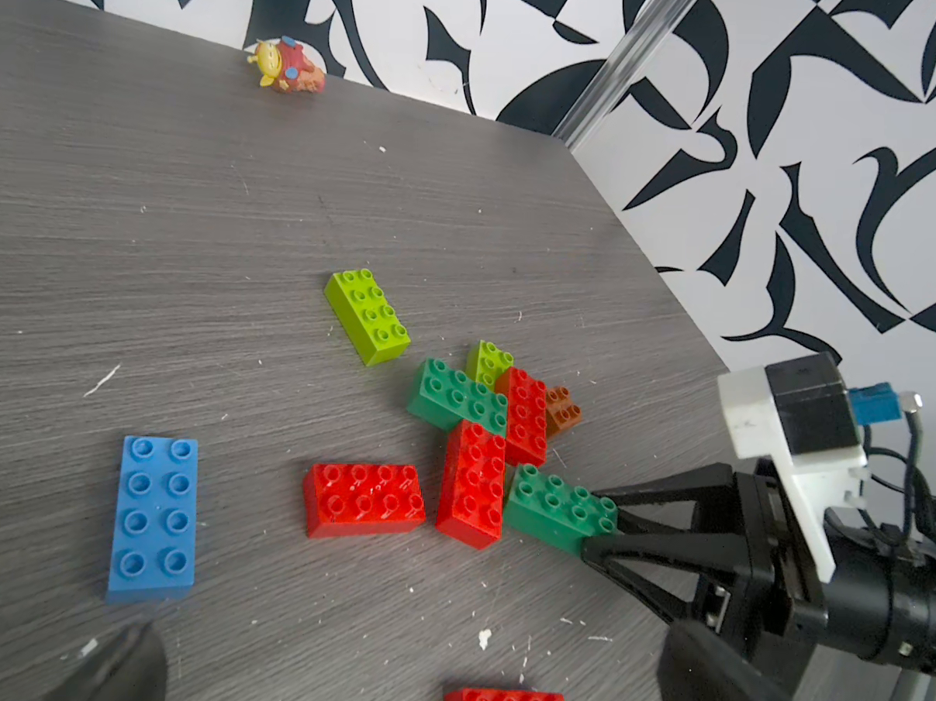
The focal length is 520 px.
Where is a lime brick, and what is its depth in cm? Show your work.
Location: (360, 304)
Endpoints: (340, 272), (392, 359)
Size in pixels = sqrt((392 - 340)^2 + (359 - 272)^2) = 101 px
Actual size: about 6.8 cm
Depth = focal length * actual size / size in pixels = 520 * 6.8 / 101 = 35.0 cm
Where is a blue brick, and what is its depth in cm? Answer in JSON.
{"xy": [153, 556], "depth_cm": 21.5}
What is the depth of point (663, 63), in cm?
76.9
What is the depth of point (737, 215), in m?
0.708
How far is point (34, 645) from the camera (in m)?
0.197
